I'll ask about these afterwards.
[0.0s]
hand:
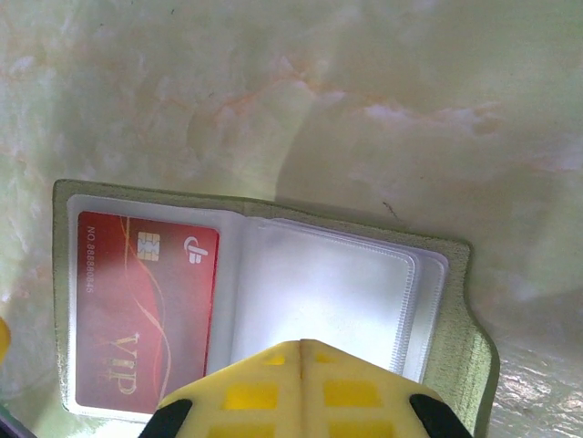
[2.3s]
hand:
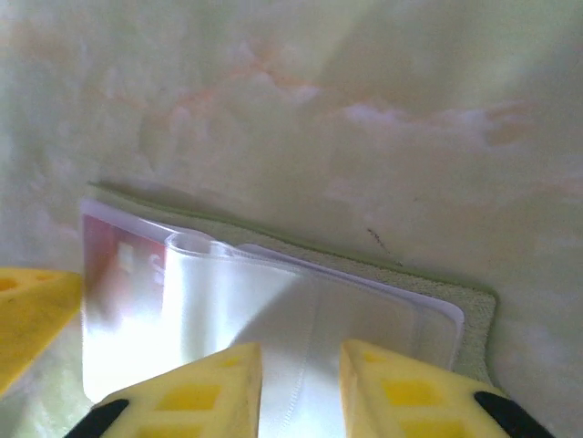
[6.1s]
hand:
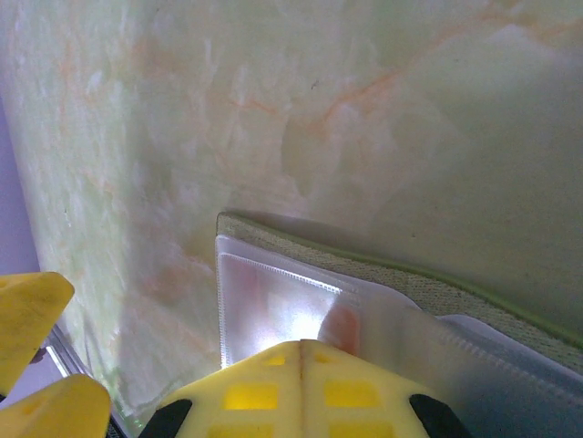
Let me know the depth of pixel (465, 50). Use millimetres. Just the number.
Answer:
64
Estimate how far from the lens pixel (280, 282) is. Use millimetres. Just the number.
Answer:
107
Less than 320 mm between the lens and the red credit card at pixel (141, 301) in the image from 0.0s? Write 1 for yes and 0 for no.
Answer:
1
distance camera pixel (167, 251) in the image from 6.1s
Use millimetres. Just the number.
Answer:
169
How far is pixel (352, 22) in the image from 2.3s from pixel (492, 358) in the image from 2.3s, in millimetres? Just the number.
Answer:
91
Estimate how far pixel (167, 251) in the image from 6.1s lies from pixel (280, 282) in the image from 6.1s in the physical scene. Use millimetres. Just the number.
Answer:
84
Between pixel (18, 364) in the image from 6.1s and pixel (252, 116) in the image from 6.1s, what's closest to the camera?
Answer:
pixel (252, 116) in the image from 6.1s
